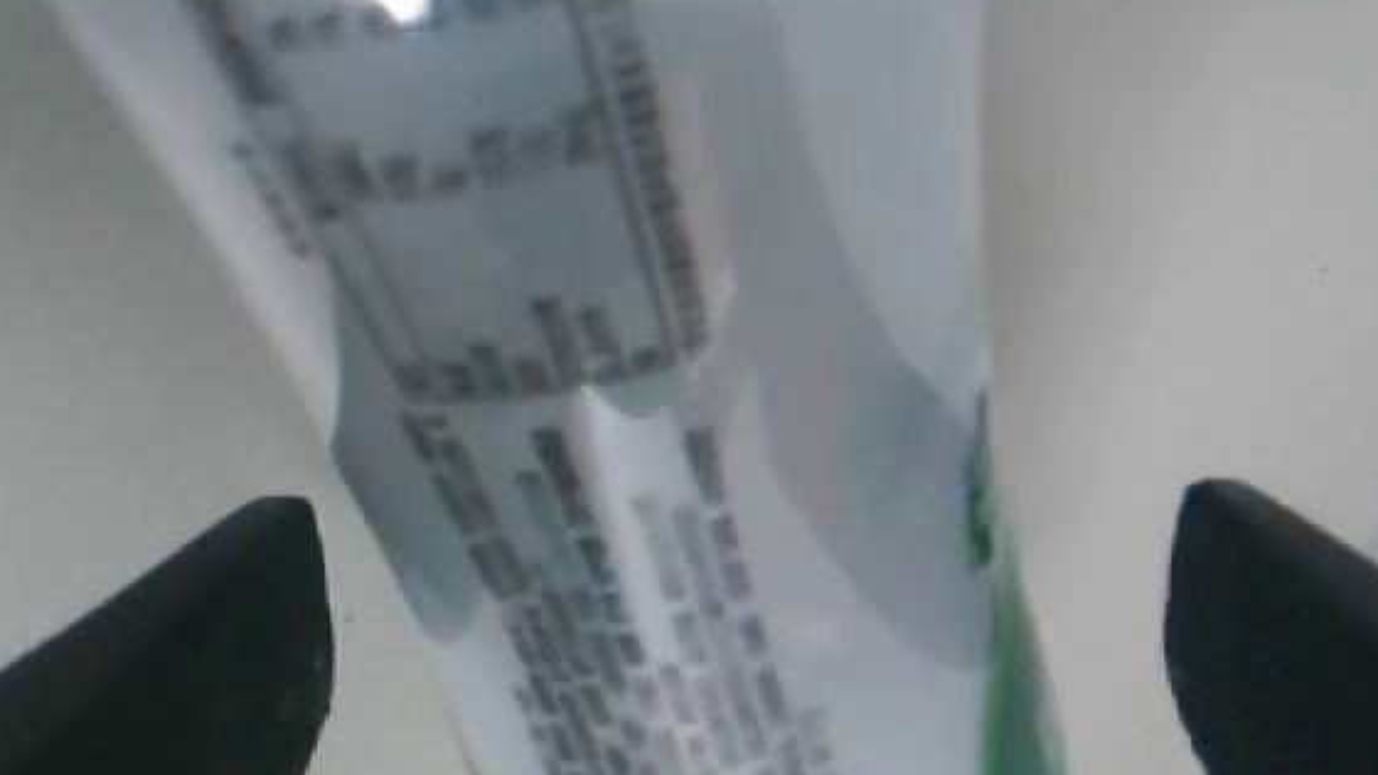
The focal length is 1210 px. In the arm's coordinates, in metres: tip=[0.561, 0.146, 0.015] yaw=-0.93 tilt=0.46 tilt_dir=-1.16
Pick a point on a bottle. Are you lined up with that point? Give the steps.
Bottle: pixel (668, 313)
Going straight down, the gripper lands at: (749, 582)
Offset right in the picture ≈ -0.018 m
Offset up in the picture ≈ 0.045 m
Picture right, in the arm's axes = (cos(yaw), sin(yaw)) = (cos(-0.93), sin(-0.93)) = (0.598, -0.802)
Picture up, in the arm's axes = (-sin(yaw), cos(yaw)) = (0.802, 0.598)
Move = offset right × picture right + offset up × picture up = -0.018 × (0.598, -0.802) + 0.045 × (0.802, 0.598) = (0.025, 0.041) m
New position = tip + move = (0.561, 0.146) + (0.025, 0.041) = (0.586, 0.187) m
Distance to move = √(0.025² + 0.041²) = 0.048 m
Lined up (within 0.02 m)? 0.048 ≥ 0.02, so no
